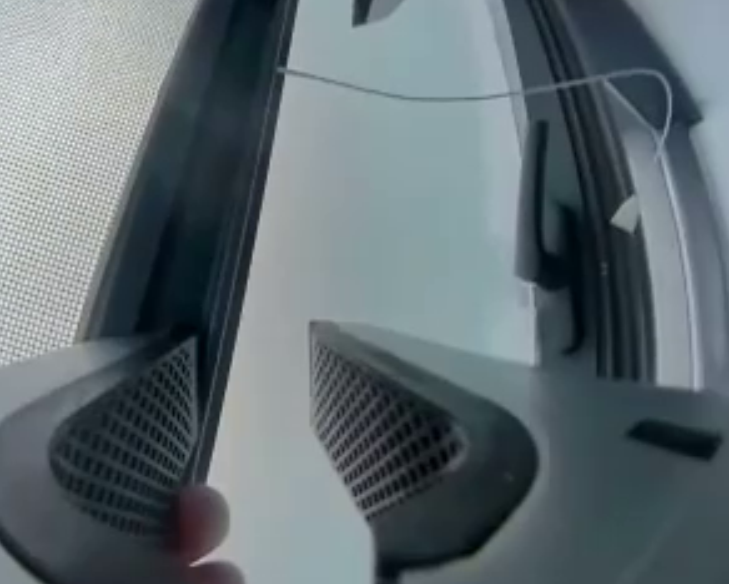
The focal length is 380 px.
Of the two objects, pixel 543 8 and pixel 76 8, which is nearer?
pixel 76 8

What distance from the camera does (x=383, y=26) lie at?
10.52 inches

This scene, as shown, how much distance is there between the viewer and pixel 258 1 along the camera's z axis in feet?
0.38

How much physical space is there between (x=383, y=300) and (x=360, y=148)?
9.7 cm

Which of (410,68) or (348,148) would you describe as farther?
(410,68)

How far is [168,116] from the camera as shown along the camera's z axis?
0.10 metres

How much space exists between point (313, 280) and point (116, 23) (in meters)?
0.19

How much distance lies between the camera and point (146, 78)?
0.15 meters

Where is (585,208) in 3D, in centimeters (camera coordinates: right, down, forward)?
(18.9, -5.8, 31.5)

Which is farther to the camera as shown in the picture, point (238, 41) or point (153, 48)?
point (153, 48)

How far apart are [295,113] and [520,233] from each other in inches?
7.48

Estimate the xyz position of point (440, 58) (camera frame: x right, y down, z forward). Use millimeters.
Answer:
(80, -202, 304)

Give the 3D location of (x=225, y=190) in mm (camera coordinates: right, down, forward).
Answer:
(-46, -33, 119)

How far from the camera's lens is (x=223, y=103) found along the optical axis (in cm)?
11.5

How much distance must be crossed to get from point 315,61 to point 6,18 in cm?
20.1

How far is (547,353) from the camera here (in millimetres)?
311

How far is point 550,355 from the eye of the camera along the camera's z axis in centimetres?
30.9

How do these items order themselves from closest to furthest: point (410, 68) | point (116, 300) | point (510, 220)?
point (116, 300), point (410, 68), point (510, 220)

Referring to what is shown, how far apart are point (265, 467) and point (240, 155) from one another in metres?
0.15

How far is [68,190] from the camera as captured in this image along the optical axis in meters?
0.14

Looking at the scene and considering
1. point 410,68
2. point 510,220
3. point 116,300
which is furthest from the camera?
point 510,220

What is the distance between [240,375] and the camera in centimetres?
18.2

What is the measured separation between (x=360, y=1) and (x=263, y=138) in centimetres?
7.6
